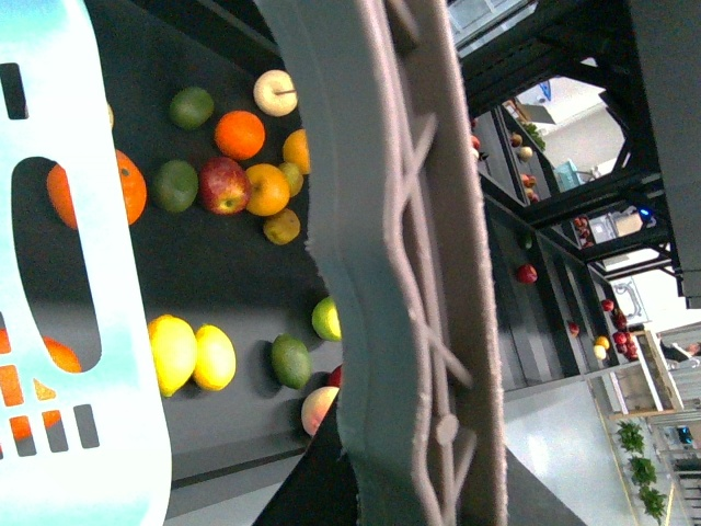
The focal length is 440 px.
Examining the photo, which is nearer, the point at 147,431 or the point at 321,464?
the point at 321,464

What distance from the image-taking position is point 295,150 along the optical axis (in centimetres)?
76.4

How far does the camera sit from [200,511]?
0.429 metres

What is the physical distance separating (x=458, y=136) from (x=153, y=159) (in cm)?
60.3

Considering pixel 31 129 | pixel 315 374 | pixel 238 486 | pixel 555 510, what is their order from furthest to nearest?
1. pixel 315 374
2. pixel 238 486
3. pixel 31 129
4. pixel 555 510

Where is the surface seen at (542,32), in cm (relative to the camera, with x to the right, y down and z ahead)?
(39.3, -47.7, 87.9)

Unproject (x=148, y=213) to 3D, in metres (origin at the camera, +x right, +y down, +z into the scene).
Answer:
(-0.254, -0.068, 0.549)

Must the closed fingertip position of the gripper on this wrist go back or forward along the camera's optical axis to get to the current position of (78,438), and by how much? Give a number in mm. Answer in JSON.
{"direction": "forward", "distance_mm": 108}

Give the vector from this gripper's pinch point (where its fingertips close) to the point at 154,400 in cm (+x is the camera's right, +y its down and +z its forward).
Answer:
(-10.1, 4.2, 10.4)

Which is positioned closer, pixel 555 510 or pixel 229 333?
pixel 555 510

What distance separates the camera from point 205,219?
613mm

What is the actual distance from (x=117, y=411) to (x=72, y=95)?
0.481ft

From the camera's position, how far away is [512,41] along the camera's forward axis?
0.956 meters

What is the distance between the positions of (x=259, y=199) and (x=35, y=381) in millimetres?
463

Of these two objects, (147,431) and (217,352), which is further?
(217,352)

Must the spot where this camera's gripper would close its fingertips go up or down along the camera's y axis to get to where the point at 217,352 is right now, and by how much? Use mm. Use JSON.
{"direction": "down", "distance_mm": 79}

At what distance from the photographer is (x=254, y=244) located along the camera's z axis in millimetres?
668

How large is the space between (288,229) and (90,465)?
0.503 meters

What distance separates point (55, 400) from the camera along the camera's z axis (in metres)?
0.209

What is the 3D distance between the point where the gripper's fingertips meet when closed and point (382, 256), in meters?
0.048

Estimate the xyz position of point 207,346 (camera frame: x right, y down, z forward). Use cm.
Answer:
(-16.7, 9.4, 51.3)

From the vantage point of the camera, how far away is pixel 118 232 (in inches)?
7.73

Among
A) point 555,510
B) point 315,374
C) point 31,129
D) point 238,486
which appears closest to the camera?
point 555,510

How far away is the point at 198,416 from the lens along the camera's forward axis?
1.694 feet

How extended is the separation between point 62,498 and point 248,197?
1.522 ft

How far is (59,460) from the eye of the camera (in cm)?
21.1

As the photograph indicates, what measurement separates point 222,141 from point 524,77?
78.7 cm
